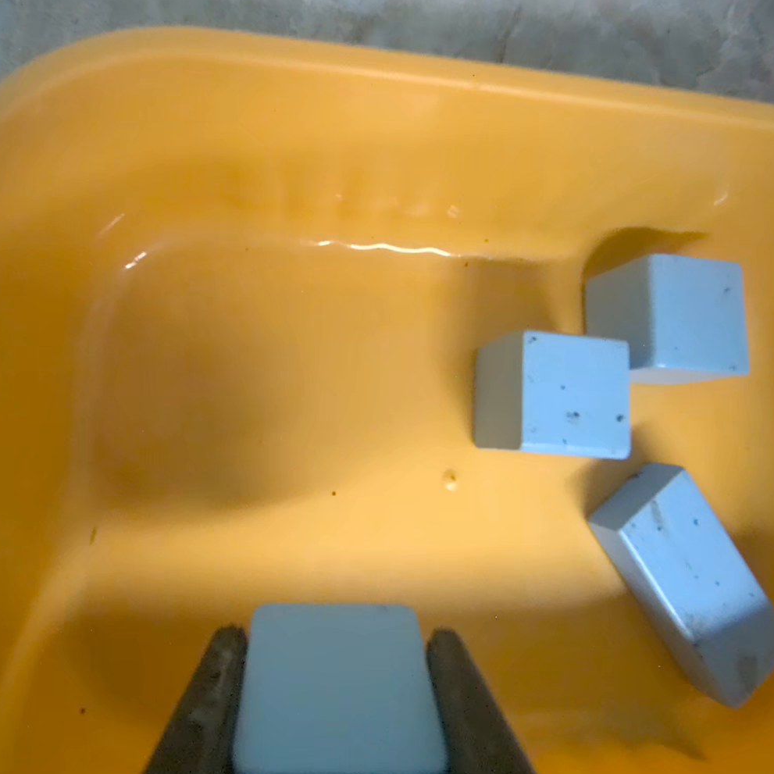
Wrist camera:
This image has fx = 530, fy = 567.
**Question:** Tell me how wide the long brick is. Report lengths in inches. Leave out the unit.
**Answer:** 1.2

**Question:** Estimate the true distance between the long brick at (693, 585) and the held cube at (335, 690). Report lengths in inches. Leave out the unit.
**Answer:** 4.9

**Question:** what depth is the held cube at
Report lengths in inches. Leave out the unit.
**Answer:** 3.2

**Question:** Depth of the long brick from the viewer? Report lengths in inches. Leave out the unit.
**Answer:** 5.9

